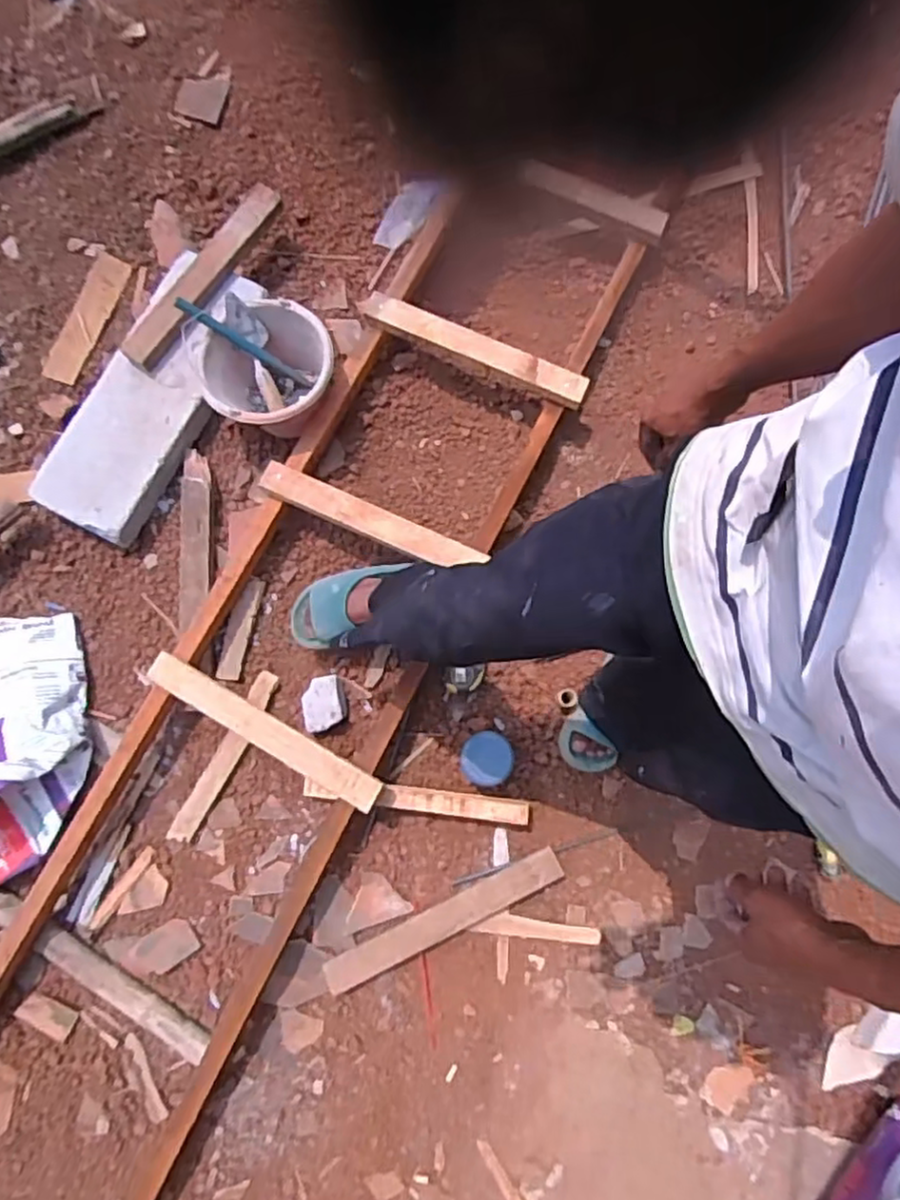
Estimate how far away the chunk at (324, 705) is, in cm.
134.6
